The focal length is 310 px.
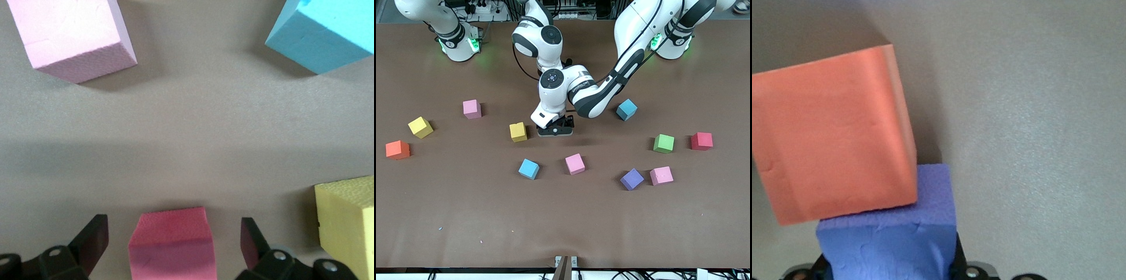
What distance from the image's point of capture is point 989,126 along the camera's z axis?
0.171m

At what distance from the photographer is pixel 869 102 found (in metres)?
0.106

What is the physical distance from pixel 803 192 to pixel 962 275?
0.068 meters

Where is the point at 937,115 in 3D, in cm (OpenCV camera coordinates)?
(-0.1, -1.4, 16.8)

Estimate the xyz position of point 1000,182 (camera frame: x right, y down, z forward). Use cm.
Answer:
(3.6, 2.5, 18.2)

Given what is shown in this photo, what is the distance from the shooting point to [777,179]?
0.112 meters

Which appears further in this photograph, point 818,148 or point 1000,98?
point 1000,98

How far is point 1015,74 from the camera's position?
163 millimetres

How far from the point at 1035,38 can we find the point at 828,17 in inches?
4.21

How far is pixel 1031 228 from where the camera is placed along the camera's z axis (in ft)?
0.630

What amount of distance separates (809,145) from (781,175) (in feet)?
0.055

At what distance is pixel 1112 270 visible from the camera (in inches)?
8.05

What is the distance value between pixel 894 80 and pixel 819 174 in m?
0.047

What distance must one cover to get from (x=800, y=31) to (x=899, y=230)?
0.114 m

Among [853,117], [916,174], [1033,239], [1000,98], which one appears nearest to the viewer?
[853,117]

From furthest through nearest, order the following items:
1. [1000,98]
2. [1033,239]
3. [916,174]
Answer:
1. [1033,239]
2. [1000,98]
3. [916,174]

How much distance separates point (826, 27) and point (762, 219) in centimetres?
12.4

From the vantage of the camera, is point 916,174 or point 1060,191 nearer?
point 916,174

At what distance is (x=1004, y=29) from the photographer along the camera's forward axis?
15.6cm

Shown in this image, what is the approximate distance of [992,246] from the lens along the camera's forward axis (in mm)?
195

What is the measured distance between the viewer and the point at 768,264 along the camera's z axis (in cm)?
19.2

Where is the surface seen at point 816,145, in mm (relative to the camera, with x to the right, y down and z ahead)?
(-45, 2, 109)
